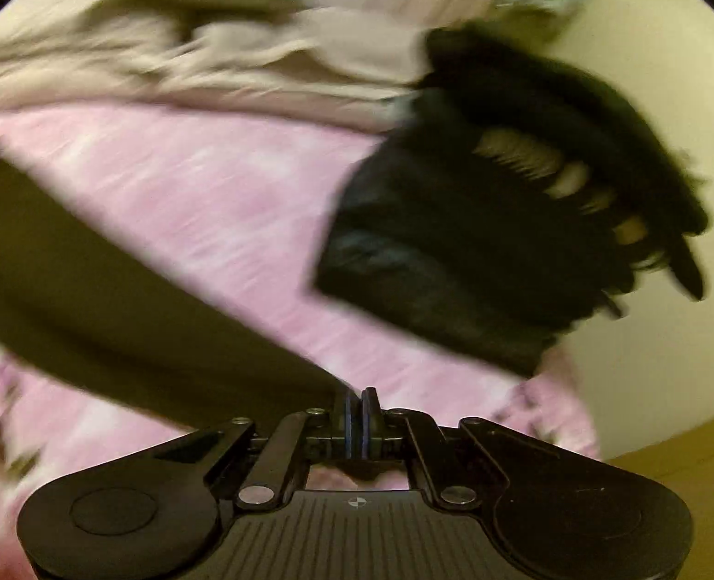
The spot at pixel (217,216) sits 401 mm from the camera.
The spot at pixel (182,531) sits 41 mm from the camera.
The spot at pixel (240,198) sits 432 mm from the camera.
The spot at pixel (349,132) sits 597 mm from the camera.
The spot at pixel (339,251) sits 380 mm from the camera.
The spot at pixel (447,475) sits 63 mm from the camera.
